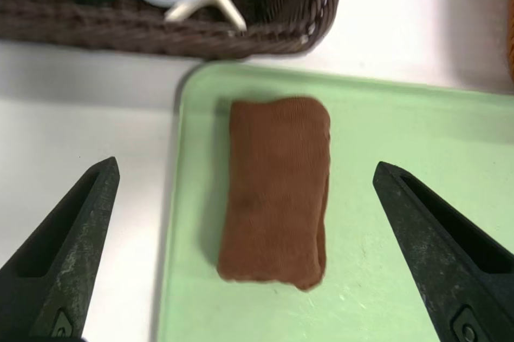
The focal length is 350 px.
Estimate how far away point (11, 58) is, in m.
0.29
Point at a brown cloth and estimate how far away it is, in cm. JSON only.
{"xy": [273, 243], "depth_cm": 21.4}
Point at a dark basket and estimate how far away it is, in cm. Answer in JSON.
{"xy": [15, 12], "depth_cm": 19.1}
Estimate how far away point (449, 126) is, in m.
0.30
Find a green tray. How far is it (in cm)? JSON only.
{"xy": [477, 142], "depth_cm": 30.3}
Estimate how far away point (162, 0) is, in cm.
27.5
